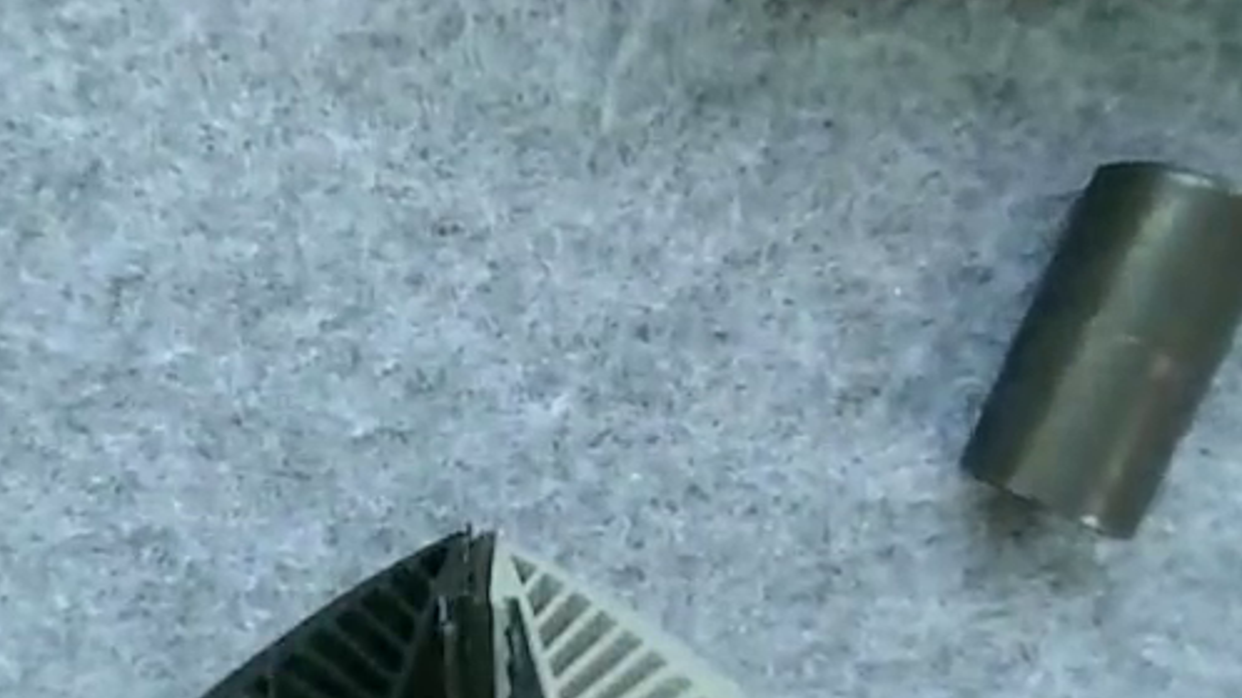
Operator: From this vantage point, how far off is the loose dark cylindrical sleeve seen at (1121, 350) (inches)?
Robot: around 4.0 in
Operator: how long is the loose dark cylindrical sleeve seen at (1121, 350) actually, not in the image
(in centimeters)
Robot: around 3.2 cm
